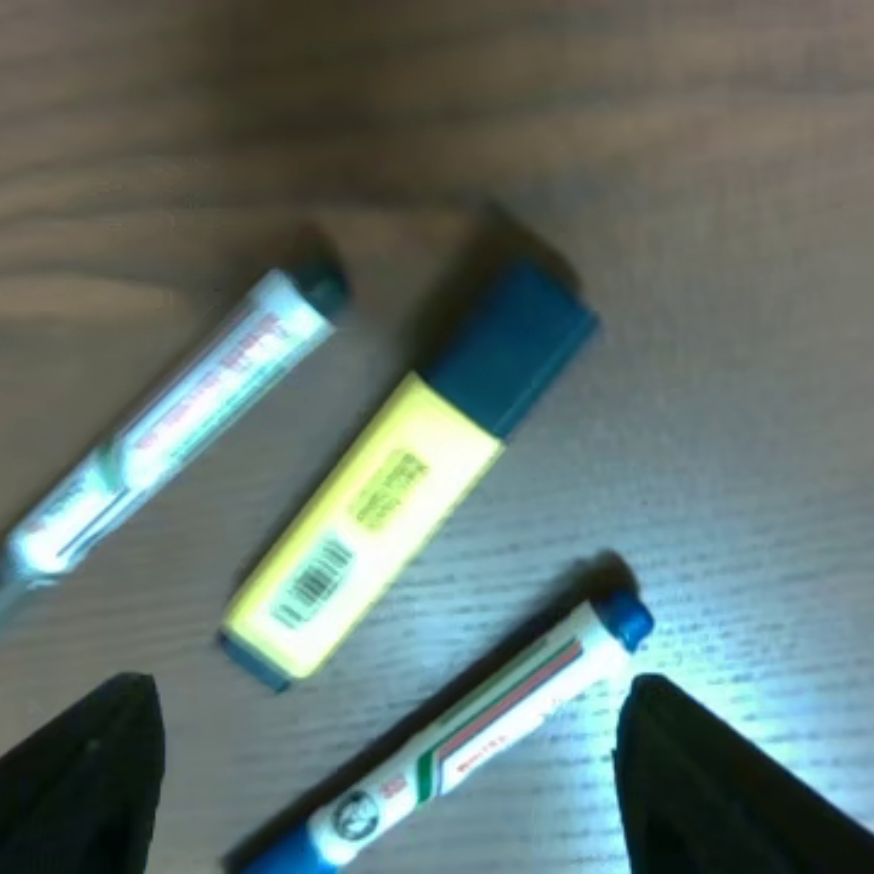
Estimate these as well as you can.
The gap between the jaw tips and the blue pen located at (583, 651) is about 96 millimetres.
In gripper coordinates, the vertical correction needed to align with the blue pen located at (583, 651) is 49 millimetres down.
